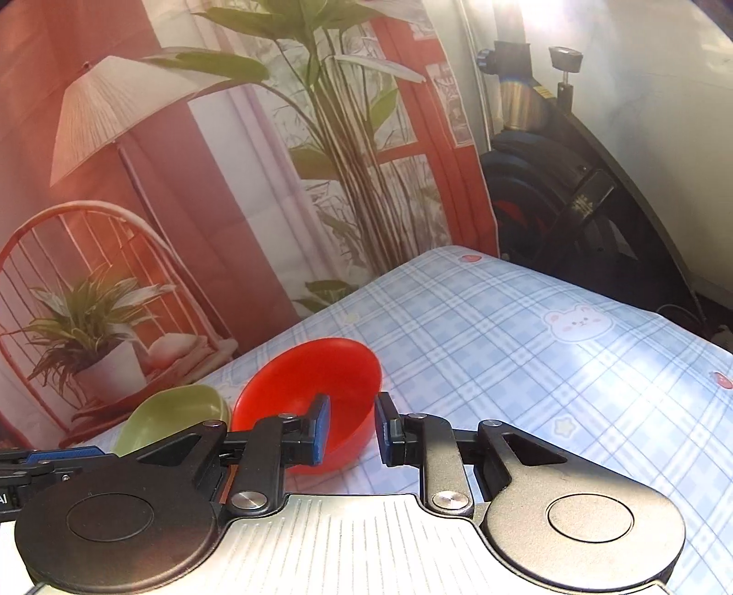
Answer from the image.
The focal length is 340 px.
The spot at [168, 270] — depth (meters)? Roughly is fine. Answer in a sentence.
The distance between the lens and the spot at [168, 270] is 0.45 metres.

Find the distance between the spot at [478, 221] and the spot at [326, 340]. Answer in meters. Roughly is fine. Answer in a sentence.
The actual distance between the spot at [478, 221] and the spot at [326, 340] is close to 0.44 metres.

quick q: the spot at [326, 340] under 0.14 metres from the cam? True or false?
false

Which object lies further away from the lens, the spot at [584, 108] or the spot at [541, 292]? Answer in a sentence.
As for the spot at [584, 108] and the spot at [541, 292], the farther away is the spot at [584, 108].

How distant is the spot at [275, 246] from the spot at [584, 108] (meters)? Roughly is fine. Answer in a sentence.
Measured in 3D, the distance from the spot at [584, 108] to the spot at [275, 246] is 0.66 metres.

